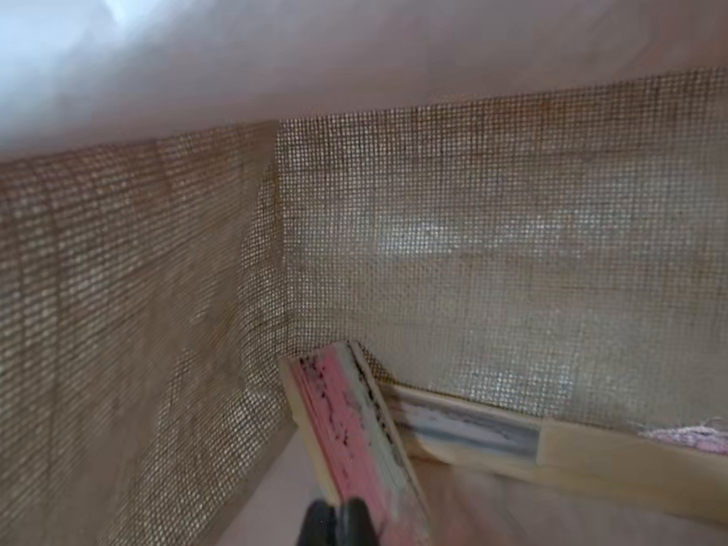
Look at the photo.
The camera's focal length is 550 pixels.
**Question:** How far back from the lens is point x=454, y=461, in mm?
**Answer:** 260 mm.

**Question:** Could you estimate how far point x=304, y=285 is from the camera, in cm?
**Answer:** 25.6 cm.

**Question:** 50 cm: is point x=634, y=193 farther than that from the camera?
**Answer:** No.

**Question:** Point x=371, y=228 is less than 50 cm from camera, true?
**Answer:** Yes.

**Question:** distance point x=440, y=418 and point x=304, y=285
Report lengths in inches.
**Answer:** 3.4 in.

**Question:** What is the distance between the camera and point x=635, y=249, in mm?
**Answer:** 217 mm.

